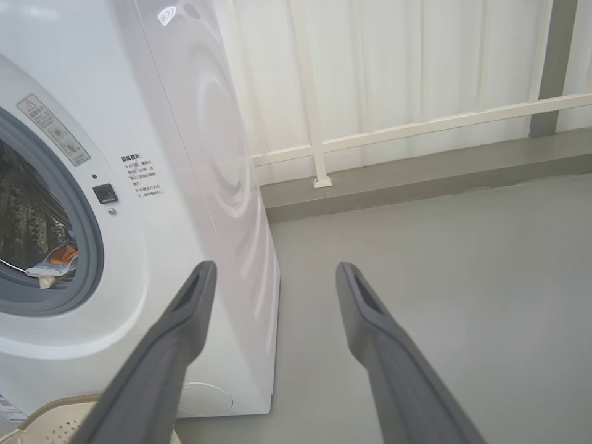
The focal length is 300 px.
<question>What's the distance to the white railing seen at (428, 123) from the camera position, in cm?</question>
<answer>Maybe 123.9 cm.</answer>
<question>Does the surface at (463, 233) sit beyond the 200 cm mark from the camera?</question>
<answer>no</answer>
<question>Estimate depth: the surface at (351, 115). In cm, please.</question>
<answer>It's about 125.0 cm away.</answer>
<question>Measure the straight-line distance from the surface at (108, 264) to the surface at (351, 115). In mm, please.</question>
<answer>That's roughly 1089 mm.</answer>
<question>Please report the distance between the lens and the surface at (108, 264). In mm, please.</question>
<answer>389 mm from the camera.</answer>
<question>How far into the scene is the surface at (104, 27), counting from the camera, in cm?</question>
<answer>Maybe 25.3 cm.</answer>
